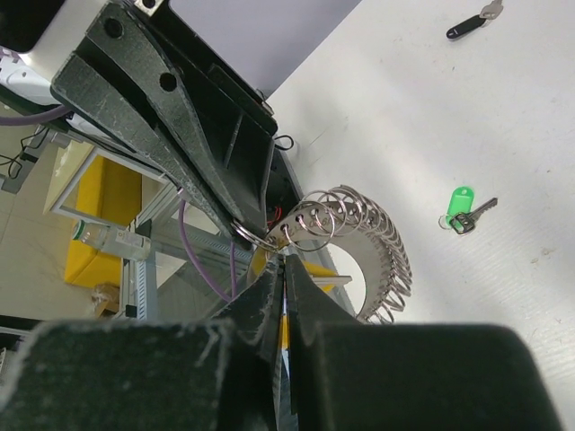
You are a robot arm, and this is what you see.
1. Determine if the coil at 342,217 sits right or left of the green-tagged key at 462,197 in the picture.
left
2. Suppose the coil at 342,217 doesn't move. Would the green-tagged key at 462,197 have to travel farther from the camera or closer to the camera to reach it?
closer
